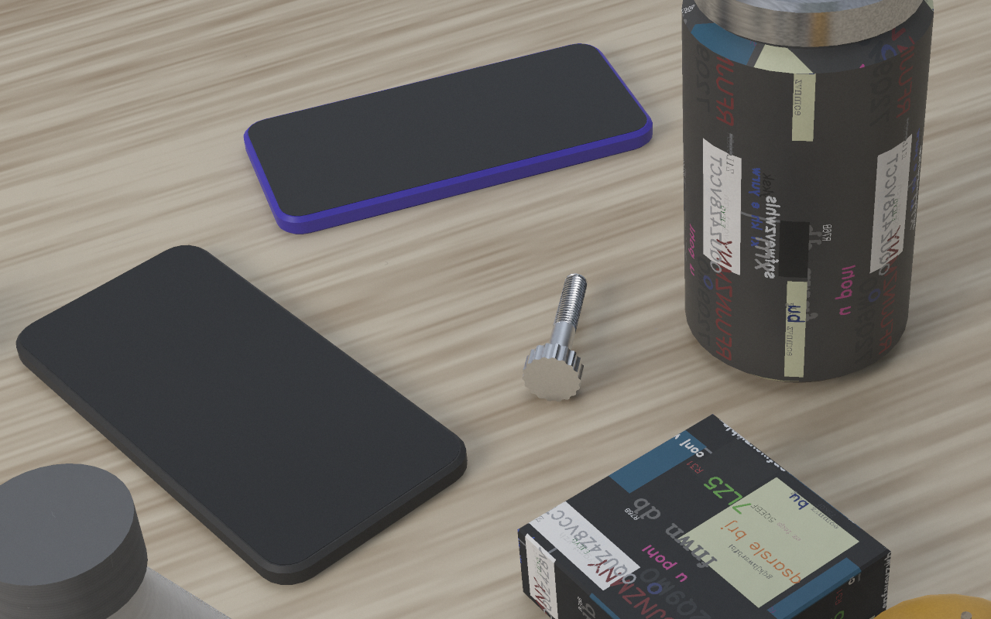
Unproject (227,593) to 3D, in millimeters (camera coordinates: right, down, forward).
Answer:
(-80, 84, 569)

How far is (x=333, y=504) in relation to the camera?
58.3 cm

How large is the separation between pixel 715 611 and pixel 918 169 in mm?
161

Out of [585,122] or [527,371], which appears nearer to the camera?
[527,371]

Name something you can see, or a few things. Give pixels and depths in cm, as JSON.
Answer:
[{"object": "box", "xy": [701, 542], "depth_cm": 53.4}, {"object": "bolt", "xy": [557, 357], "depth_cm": 61.3}]

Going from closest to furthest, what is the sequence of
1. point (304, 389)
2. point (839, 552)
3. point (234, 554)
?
1. point (839, 552)
2. point (234, 554)
3. point (304, 389)

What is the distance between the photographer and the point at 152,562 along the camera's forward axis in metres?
0.58

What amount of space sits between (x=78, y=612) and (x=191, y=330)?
1.055ft

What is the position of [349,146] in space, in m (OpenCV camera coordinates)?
(-0.056, -0.062, 0.731)

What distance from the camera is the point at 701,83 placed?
1.853ft

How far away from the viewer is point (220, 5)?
0.84 meters

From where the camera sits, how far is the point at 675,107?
0.75m

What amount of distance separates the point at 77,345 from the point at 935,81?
345 mm

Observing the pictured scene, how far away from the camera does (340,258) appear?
27.19 inches

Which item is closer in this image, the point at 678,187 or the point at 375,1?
the point at 678,187

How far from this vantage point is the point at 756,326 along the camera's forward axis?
604 mm

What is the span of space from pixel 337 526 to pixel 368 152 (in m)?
0.20

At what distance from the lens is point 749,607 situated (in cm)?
51.4
